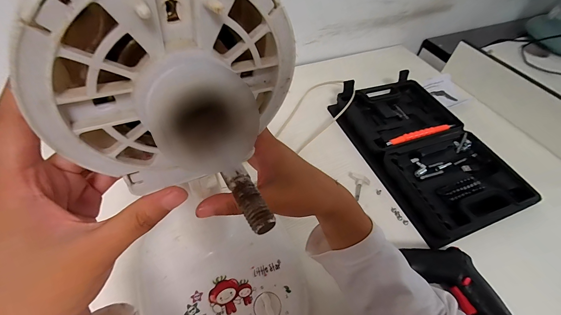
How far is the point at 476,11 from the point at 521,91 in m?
0.721

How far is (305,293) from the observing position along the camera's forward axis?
315mm

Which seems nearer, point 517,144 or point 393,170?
point 393,170

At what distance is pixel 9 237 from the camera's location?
0.419 feet

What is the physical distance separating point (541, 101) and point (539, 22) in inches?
24.92

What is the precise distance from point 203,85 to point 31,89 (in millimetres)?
51

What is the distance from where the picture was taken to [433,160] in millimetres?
495

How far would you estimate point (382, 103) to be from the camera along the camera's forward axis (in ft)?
1.862

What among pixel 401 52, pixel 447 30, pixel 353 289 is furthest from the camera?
pixel 447 30

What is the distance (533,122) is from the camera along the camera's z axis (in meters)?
0.571

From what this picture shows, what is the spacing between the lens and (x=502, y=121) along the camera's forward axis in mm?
633

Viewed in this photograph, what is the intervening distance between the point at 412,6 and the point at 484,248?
2.165 ft

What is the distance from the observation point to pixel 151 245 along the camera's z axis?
1.083 ft

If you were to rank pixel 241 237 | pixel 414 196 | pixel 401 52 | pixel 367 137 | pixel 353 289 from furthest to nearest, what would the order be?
pixel 401 52 > pixel 367 137 > pixel 414 196 > pixel 241 237 > pixel 353 289

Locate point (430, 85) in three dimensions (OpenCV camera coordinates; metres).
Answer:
(0.380, -0.182, 0.675)

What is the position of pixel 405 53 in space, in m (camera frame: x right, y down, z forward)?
(0.368, -0.304, 0.784)

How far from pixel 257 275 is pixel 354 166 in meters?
0.269

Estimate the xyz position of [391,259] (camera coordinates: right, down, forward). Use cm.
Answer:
(10.3, 9.5, 24.8)

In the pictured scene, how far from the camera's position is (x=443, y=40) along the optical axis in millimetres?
825

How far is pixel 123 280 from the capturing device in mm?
303

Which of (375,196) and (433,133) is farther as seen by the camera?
(433,133)

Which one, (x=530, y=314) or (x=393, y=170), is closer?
(x=393, y=170)

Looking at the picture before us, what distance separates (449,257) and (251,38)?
1.311 feet
